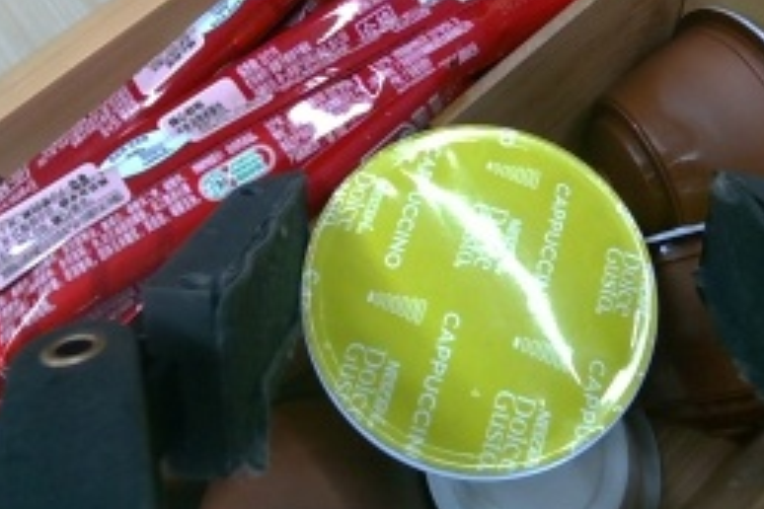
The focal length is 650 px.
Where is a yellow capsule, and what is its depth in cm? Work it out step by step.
Pixel: (484, 303)
Edge pixels: (479, 125), (479, 474)
Apparent size = 474 − 125 = 349 px
True size ≈ 5.2 cm
Depth = focal length × true size ÷ apparent size = 650 × 5.2 ÷ 349 = 9.7 cm
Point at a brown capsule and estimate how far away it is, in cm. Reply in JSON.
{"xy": [715, 110], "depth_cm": 12.1}
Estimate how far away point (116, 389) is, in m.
0.053
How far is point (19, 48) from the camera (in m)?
0.249
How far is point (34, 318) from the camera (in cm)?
9.8
